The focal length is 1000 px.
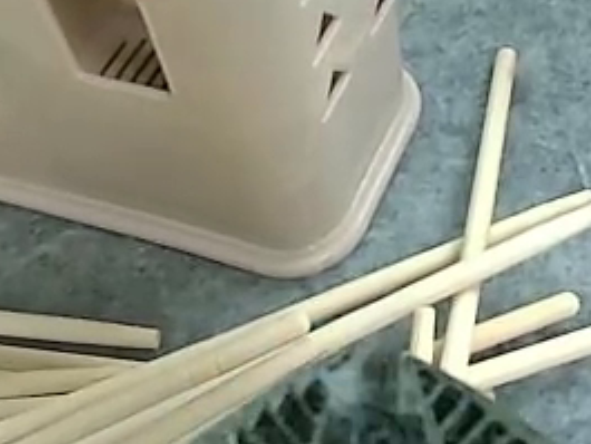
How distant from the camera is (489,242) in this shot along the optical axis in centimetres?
22.9

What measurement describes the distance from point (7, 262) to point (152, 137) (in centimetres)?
5.9

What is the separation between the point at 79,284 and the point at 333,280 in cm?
6.0

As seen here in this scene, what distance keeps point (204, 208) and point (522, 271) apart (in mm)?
75

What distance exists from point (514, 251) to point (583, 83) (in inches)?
2.76

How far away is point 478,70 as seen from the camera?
0.884 feet

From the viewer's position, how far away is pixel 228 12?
17.8cm

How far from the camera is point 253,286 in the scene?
0.239 metres

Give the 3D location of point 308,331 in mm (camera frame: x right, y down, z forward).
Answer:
(3, 24, 221)

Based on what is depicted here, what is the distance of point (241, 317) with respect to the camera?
0.769 feet

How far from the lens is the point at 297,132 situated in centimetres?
20.6

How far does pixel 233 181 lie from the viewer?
221mm

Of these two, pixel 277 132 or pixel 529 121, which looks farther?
pixel 529 121

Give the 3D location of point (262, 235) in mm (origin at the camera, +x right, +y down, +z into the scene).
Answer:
(-8, 3, 235)

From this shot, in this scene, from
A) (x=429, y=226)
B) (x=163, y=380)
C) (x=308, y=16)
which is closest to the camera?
(x=308, y=16)

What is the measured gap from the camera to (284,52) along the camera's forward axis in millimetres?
188

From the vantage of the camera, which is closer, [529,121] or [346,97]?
[346,97]
